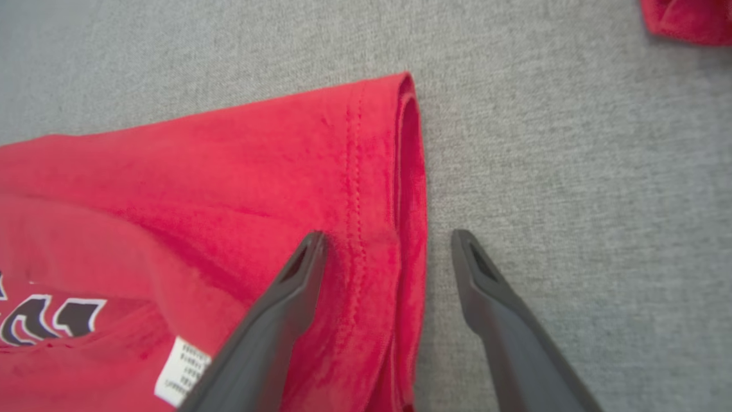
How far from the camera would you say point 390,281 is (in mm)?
95

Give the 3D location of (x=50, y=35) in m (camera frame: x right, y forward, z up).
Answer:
(-0.238, 0.233, 0.129)

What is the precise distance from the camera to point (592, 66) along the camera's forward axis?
0.313 feet

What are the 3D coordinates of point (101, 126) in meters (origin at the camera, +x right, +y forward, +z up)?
(-0.144, 0.173, 0.043)

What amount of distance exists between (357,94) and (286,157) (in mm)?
34

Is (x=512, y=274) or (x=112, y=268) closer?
(x=512, y=274)

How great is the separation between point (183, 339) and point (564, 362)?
0.112 meters

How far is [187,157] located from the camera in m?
0.125

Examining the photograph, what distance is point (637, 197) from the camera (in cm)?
8.5

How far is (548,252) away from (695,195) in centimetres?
4.1

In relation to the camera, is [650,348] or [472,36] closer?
[650,348]

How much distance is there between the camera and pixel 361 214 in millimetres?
98

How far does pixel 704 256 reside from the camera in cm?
7.8

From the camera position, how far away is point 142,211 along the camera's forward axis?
5.19 inches

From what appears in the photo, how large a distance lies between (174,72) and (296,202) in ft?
0.357

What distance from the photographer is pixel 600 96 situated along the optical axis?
93 millimetres

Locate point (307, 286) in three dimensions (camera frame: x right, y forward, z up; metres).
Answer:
(-0.015, 0.083, -0.021)

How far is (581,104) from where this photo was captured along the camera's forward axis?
0.094 meters

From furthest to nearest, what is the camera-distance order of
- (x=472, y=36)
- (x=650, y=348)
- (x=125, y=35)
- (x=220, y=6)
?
(x=125, y=35), (x=220, y=6), (x=472, y=36), (x=650, y=348)

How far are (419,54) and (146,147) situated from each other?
0.117m

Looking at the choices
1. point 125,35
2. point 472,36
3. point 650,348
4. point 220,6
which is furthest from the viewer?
point 125,35

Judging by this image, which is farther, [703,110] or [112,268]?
[112,268]

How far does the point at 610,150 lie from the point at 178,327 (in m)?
0.147
